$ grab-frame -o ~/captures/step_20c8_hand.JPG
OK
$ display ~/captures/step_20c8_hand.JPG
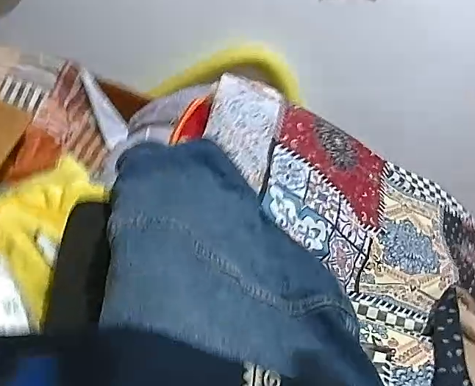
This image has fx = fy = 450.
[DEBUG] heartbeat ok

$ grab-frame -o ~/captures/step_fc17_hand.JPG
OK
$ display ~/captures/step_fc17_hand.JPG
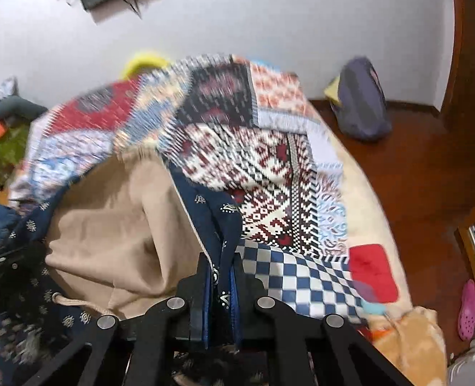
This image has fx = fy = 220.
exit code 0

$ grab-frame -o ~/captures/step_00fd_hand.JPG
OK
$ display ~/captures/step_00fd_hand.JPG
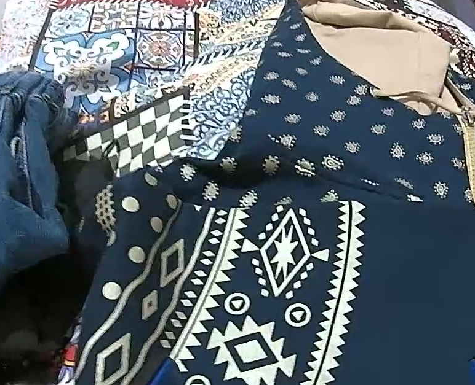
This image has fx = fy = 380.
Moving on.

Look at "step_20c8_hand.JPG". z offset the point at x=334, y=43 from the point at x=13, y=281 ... 3.5 ft.
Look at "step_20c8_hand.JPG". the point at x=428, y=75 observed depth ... 4.6 ft.
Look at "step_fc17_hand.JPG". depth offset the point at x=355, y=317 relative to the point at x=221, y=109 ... -0.6 ft.
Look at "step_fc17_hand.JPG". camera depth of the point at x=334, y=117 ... 3.9 ft.
